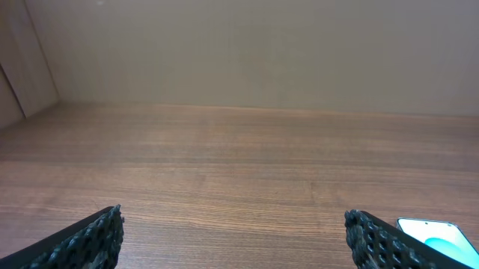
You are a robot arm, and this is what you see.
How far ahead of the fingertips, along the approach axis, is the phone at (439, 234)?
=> Close to 13 cm.
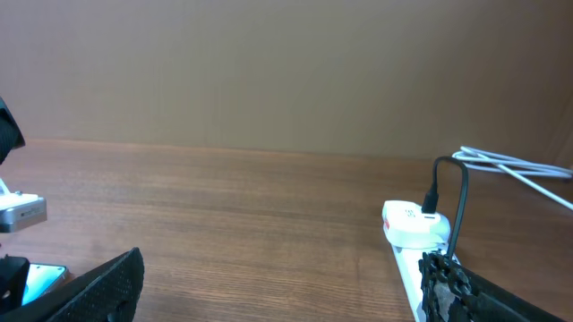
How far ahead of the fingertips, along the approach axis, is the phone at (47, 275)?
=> Close to 15 cm.
